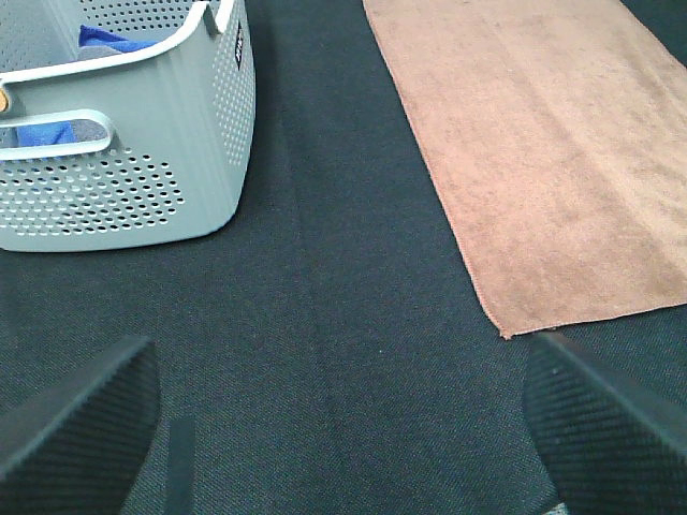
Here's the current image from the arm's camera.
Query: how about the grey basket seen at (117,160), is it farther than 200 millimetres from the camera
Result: yes
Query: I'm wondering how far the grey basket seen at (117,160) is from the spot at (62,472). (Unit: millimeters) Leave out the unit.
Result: 347
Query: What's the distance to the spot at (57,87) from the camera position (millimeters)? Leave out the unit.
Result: 337
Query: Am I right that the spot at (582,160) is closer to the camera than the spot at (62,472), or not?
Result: no
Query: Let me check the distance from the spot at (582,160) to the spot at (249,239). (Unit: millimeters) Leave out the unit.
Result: 330
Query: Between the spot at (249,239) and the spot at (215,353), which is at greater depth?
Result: spot at (249,239)
